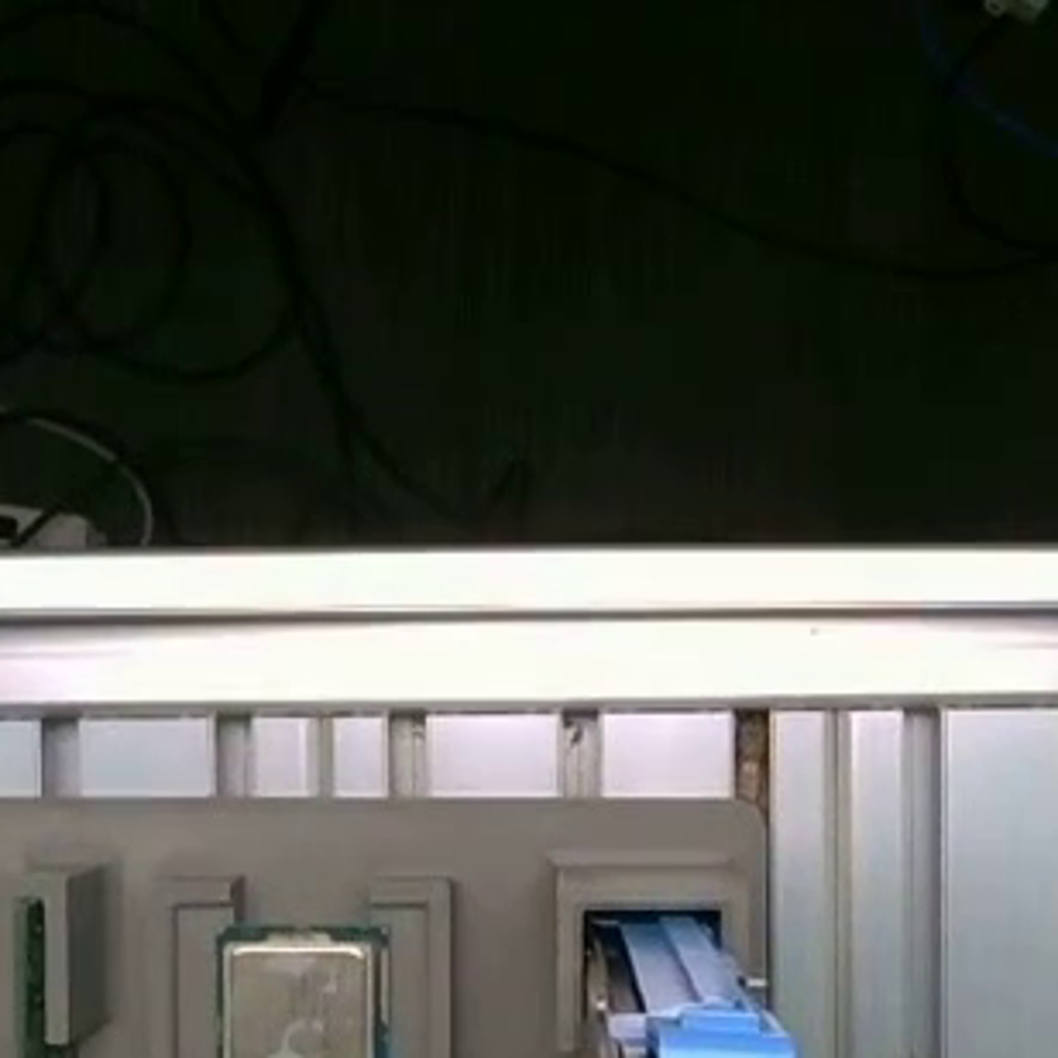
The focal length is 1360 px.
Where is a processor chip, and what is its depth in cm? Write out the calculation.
Position in the image: (297, 991)
Edge pixels: (221, 1011), (383, 1011)
Size in the image = 383 - 221 = 162 px
True size ≈ 3.5 cm
Depth = focal length × true size / size in the image = 1360 × 3.5 / 162 = 29.4 cm
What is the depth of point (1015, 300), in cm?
115.5
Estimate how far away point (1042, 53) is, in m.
1.147
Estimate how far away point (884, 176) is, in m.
1.147
